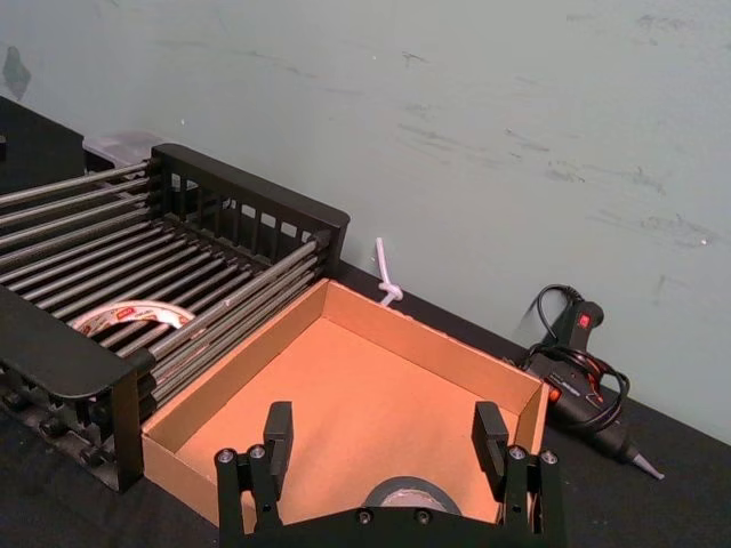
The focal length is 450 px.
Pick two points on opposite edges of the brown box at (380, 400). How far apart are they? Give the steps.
Real size: about 26.3 cm
Edges: (169, 403), (546, 399)
Size in the image = sqrt((546 - 169)^2 + (403 - 399)^2) = 377 px
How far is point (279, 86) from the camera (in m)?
0.470
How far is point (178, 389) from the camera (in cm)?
26.4
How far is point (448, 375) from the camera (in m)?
0.383
